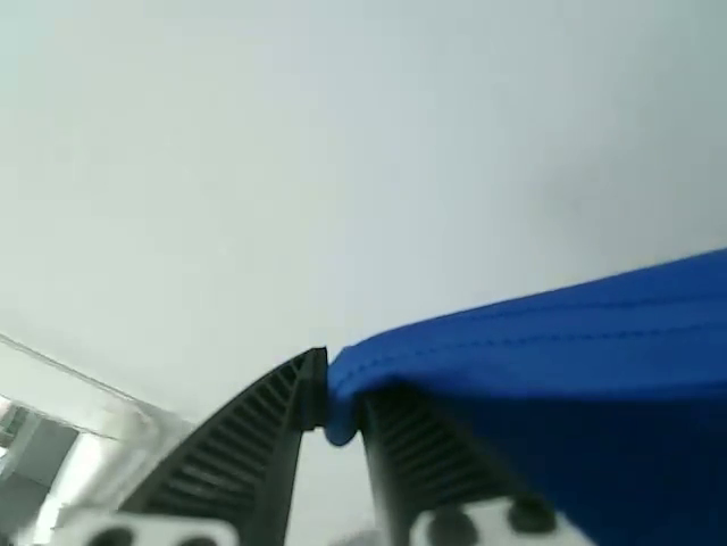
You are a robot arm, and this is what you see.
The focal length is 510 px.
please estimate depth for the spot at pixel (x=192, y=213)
34.9 centimeters.

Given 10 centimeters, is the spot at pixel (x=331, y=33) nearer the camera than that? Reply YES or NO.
NO.

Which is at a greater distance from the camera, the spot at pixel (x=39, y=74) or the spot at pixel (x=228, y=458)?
The spot at pixel (x=39, y=74).

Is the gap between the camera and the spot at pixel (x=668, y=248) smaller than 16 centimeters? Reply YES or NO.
NO.

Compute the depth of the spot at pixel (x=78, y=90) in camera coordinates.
30.4 centimeters.

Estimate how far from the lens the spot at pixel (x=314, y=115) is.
31.0 centimeters.

